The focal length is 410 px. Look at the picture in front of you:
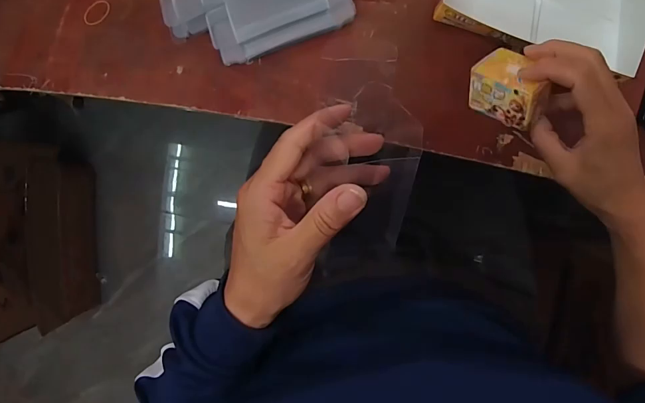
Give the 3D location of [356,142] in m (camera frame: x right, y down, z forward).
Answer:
(0.024, -0.042, 0.287)

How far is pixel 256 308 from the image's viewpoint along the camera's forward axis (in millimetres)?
264

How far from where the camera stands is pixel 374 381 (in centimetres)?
24.3

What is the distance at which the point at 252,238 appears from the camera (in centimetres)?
25.3

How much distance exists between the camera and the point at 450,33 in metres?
0.342

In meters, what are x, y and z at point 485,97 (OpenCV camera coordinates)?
(0.112, -0.075, 0.266)

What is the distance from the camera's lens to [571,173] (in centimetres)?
25.2

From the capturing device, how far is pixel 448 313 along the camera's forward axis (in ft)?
1.022

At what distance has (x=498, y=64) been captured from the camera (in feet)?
0.851

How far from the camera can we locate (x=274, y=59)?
35.5 centimetres

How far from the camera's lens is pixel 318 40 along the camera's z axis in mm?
353
